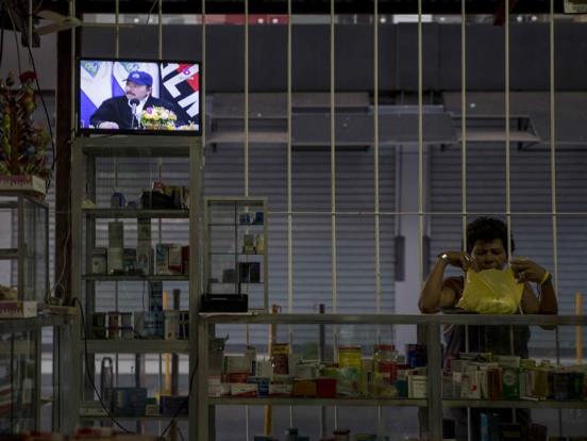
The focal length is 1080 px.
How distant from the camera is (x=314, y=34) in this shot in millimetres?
11807

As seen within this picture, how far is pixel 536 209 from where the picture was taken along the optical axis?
44.6ft

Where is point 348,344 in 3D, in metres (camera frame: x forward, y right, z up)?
(5.73, 0.29, -0.65)

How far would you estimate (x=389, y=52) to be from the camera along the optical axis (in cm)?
1208

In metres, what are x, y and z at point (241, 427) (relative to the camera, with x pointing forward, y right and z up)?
(10.17, -0.48, -1.94)

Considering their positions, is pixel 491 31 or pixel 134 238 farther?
pixel 491 31

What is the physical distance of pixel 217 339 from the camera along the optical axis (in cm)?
592

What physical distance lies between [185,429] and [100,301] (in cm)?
90

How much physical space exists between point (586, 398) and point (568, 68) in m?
7.00

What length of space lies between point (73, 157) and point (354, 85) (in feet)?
21.6

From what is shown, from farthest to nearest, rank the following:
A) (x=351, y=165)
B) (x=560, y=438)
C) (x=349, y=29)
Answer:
1. (x=351, y=165)
2. (x=349, y=29)
3. (x=560, y=438)

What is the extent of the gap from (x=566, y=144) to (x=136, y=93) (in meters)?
8.31

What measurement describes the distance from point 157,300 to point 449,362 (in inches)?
65.2

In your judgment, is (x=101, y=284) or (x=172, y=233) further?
(x=172, y=233)

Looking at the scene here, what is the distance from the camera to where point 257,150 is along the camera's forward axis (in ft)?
45.1

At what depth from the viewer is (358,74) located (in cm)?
1210

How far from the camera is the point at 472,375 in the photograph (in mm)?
5589

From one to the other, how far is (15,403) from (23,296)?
0.54 meters

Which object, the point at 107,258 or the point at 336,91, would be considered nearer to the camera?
the point at 107,258

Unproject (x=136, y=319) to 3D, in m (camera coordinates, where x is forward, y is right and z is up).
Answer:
(6.00, -0.87, -0.54)

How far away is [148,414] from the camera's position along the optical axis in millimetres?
5908

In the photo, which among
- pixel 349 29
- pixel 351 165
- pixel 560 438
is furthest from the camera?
pixel 351 165

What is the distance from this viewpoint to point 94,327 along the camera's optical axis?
605 cm
